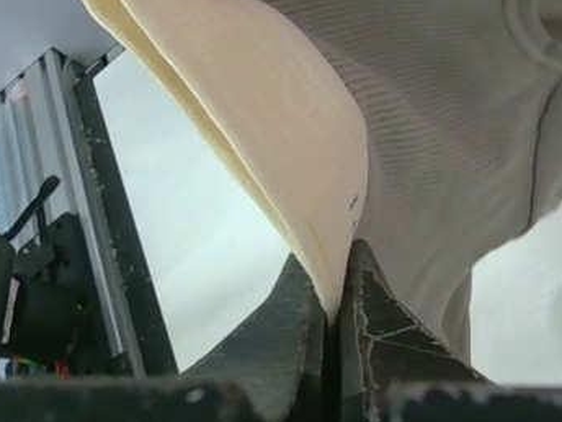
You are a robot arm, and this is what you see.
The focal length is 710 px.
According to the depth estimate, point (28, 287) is 537 mm from the camera.
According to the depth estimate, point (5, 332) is 507 mm from the camera.
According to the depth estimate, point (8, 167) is 715 mm from the camera.
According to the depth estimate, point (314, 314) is 101 mm from the camera.
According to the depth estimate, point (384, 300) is 106 mm from the camera.
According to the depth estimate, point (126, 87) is 661 mm from the camera.
